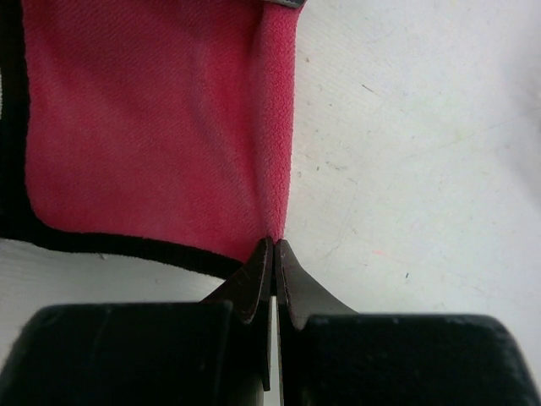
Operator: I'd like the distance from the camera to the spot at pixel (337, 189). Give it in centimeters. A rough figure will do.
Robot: 22 centimeters.
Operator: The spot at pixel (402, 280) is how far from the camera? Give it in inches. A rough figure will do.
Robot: 10 inches.
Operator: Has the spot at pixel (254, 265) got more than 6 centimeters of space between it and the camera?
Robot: Yep.
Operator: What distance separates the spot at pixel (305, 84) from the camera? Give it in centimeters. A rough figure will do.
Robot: 21 centimeters.
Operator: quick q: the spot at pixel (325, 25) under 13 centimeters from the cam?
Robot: Nope.
